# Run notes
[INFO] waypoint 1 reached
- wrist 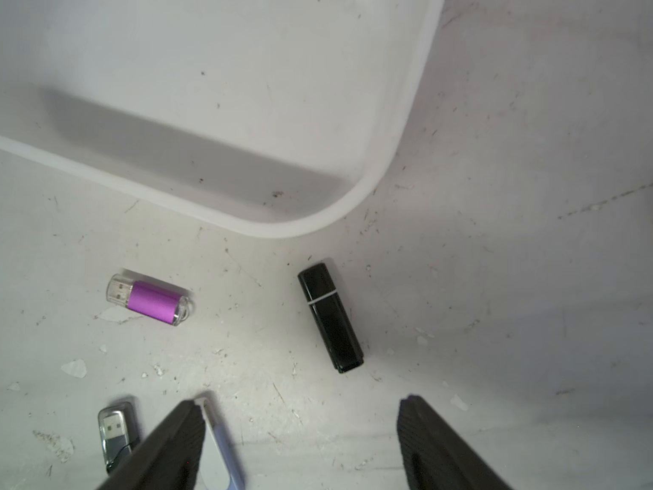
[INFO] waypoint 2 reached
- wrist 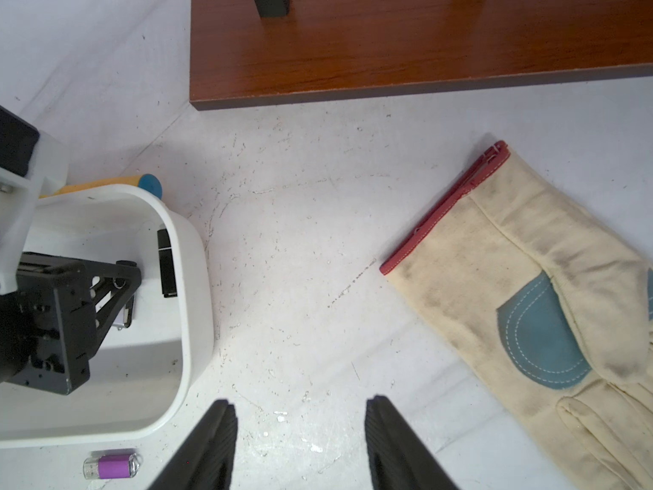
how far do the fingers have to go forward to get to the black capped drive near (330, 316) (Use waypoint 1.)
Estimated 68 mm.
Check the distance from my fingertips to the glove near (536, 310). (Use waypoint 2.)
209 mm away.
